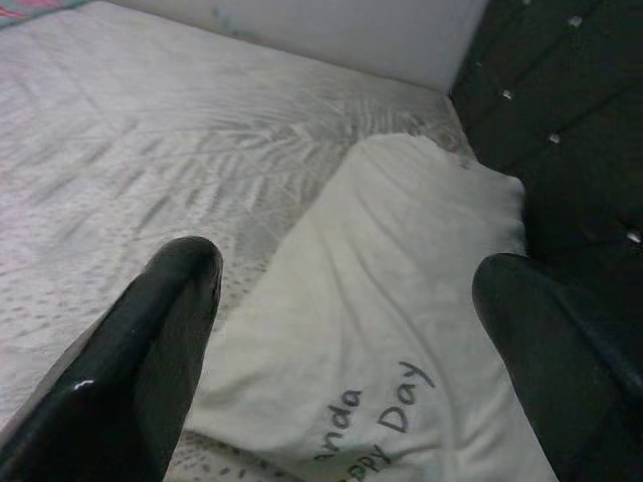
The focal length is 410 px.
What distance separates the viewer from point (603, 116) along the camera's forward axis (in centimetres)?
67.3

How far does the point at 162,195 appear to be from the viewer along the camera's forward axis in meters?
0.663

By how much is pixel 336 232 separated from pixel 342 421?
0.207m

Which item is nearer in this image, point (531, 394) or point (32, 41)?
point (531, 394)

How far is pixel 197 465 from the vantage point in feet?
1.260

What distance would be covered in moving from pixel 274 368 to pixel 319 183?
1.642 ft

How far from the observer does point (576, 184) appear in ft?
2.304

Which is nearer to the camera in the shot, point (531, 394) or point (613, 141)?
point (531, 394)

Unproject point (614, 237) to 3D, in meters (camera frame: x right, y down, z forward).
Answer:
(0.420, -0.006, 0.604)

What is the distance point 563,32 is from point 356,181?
606 mm

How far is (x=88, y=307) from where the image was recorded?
47.8 centimetres

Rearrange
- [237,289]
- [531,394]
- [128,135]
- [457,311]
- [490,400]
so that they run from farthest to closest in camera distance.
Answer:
[128,135]
[237,289]
[457,311]
[490,400]
[531,394]

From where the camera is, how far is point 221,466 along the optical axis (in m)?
0.388

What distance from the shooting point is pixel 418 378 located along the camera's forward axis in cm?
35.8

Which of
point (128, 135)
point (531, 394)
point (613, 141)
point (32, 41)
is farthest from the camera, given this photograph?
point (32, 41)

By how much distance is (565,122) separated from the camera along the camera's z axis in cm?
76.5

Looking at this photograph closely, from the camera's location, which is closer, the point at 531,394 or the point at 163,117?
the point at 531,394

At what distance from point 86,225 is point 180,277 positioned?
23.22 inches

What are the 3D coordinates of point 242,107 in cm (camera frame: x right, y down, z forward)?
(-20.7, -32.2, 98.2)

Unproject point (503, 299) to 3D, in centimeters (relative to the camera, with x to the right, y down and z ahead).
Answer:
(4.0, 1.3, 9.3)

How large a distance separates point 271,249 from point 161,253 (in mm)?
548

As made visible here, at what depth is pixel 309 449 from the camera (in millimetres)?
340

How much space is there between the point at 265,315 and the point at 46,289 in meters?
0.285
